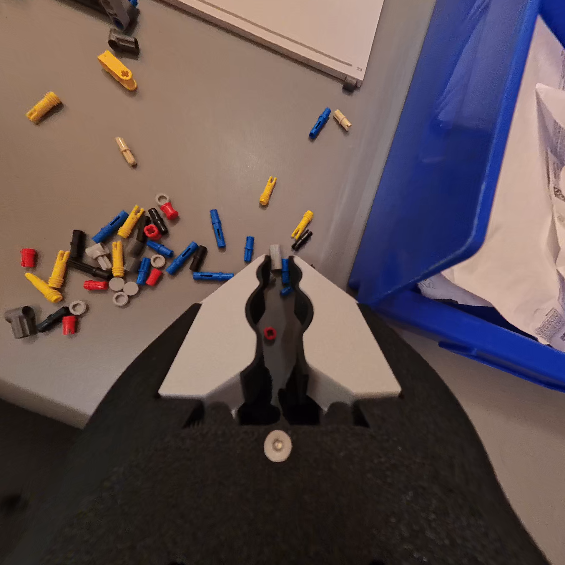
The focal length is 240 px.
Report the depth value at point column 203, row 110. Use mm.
around 157 millimetres
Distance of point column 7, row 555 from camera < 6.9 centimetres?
nope
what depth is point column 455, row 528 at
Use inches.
around 1.6 inches
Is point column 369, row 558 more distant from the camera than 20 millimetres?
yep
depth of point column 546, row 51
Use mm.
around 192 millimetres
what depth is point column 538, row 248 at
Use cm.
around 13.2 centimetres
